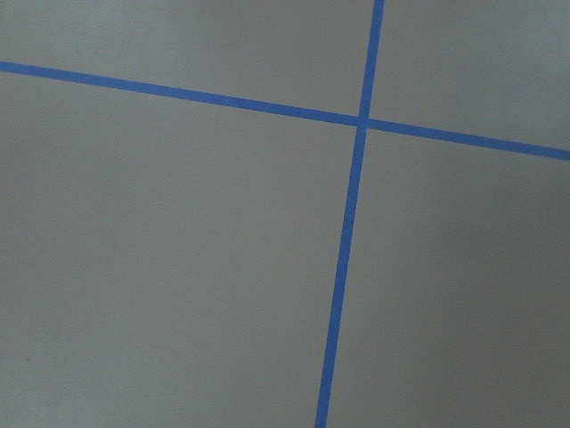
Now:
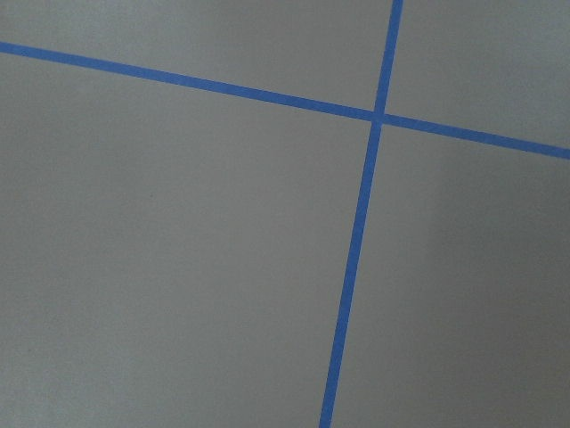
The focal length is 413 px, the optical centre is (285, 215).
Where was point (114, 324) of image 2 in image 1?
[111, 331]
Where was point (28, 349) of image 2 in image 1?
[27, 359]
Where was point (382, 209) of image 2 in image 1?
[370, 212]
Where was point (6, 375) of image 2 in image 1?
[6, 385]
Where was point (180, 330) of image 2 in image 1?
[176, 335]
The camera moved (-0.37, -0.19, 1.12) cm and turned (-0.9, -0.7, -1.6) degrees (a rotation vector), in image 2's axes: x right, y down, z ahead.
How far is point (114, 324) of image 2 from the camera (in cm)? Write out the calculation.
Match in image 1: (111, 331)
Lens distortion: small
Without the rotation = (111, 331) rotated by (0.9, 0.7, 1.6) degrees = (115, 319)
Disparity in y = 319 - 324 = -5 px, too small to triangulate
Estimated depth ~ 37.6 cm
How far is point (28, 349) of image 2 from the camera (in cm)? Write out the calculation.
Match in image 1: (27, 359)
Lens distortion: small
Without the rotation = (27, 359) rotated by (0.9, 0.7, 1.6) degrees = (32, 344)
Disparity in y = 344 - 349 = -5 px, too small to triangulate
Estimated depth ~ 37.2 cm
